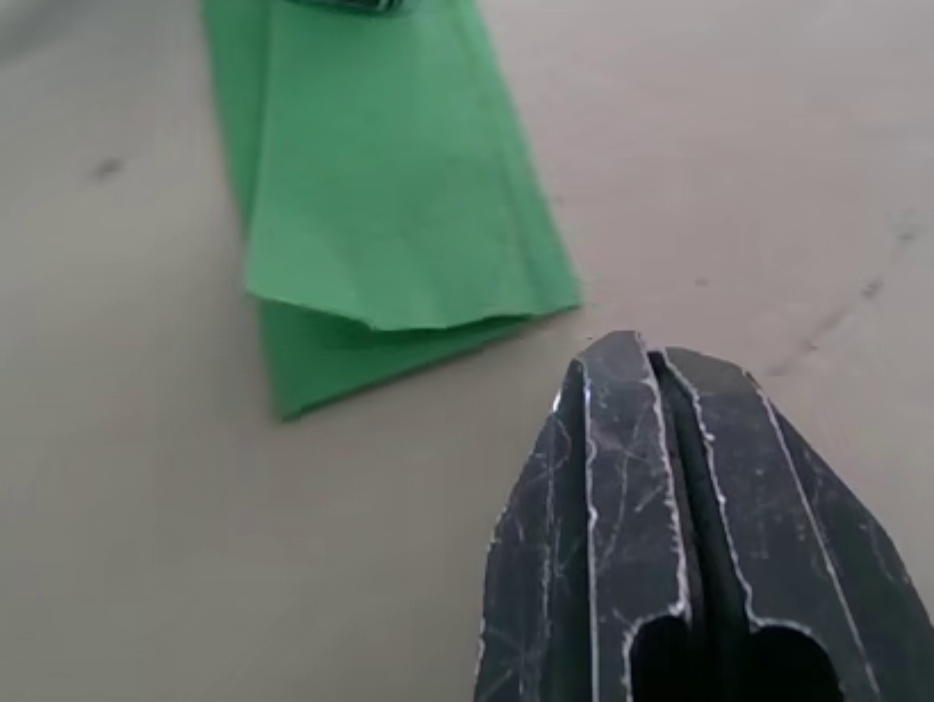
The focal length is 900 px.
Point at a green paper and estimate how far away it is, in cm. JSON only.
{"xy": [402, 233], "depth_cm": 12.7}
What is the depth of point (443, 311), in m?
0.118
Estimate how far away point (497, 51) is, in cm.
15.0
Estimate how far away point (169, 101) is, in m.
0.154
